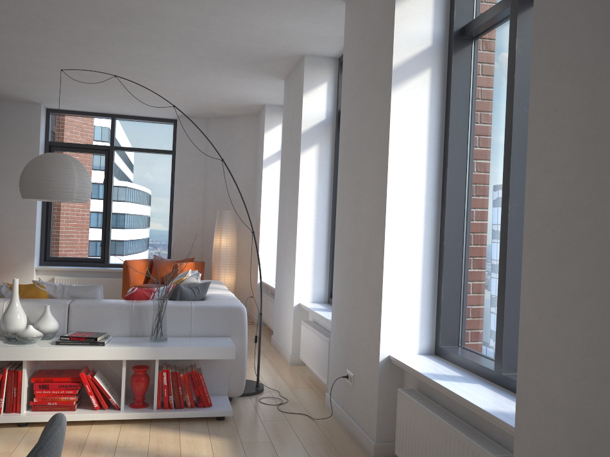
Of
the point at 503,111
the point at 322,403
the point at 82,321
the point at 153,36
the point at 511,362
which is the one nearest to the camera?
the point at 511,362

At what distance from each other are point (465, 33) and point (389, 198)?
3.40 feet

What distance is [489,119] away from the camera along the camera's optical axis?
10.2 feet

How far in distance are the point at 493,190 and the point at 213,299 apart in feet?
7.73

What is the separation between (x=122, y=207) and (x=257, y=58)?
4365 millimetres

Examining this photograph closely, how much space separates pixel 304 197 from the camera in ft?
18.0

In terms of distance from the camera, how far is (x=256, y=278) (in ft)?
25.8

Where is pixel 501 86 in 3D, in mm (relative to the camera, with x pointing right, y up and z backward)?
(1031, 748, -3001)

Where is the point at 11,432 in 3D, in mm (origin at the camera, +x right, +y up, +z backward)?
(-1757, -1226, -3392)

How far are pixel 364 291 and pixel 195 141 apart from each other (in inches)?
234

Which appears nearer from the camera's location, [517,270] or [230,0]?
[517,270]

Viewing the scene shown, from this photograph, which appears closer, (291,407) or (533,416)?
(533,416)

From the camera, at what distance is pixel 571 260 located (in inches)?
68.5

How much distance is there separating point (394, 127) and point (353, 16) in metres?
1.22

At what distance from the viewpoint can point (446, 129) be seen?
3.31 meters

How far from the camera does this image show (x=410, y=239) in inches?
129

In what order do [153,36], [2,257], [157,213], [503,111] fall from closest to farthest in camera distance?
1. [503,111]
2. [153,36]
3. [2,257]
4. [157,213]

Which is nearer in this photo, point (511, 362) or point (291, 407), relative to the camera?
point (511, 362)

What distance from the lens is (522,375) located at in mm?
1948

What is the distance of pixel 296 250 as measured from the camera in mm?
5483

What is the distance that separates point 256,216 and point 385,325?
5.05m

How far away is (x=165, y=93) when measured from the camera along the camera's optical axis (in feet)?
24.2

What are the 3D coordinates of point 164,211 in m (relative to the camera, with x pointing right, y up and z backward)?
(-2.27, 0.27, -9.19)
